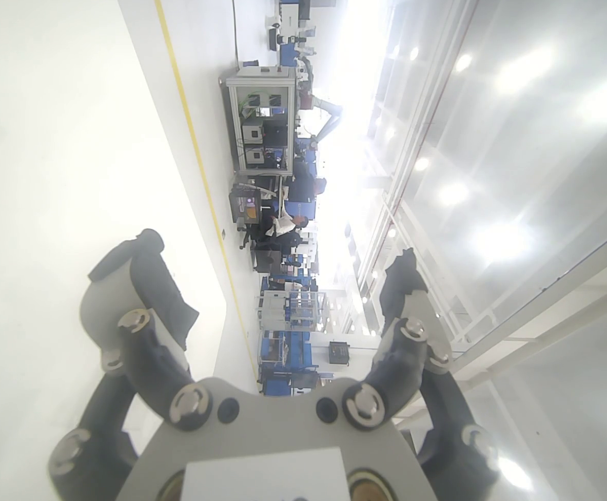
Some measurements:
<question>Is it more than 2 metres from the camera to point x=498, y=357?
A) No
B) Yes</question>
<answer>B</answer>
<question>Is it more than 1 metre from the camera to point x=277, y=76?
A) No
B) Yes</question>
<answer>B</answer>
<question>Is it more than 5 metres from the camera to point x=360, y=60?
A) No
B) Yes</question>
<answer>B</answer>
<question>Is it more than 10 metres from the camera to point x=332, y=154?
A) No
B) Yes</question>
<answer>A</answer>
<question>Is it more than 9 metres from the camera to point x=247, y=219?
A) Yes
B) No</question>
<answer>B</answer>
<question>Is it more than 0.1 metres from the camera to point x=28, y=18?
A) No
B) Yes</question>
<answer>B</answer>
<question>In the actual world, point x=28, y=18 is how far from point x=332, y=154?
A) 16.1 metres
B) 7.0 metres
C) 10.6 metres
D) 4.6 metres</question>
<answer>B</answer>
